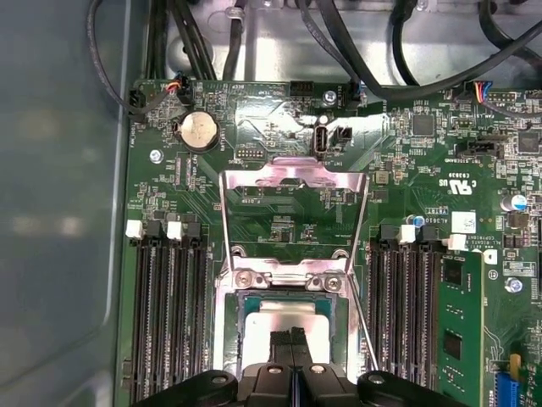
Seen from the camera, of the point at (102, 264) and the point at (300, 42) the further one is the point at (300, 42).
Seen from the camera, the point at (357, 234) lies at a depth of 0.177 metres.
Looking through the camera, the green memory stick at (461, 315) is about 0.155 metres away.
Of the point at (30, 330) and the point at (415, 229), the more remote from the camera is the point at (415, 229).
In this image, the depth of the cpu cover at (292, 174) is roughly 0.176 metres.
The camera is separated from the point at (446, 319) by 0.164 metres.
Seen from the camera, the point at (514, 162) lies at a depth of 0.182 metres.
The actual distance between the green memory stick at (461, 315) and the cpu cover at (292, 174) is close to 0.105 metres.
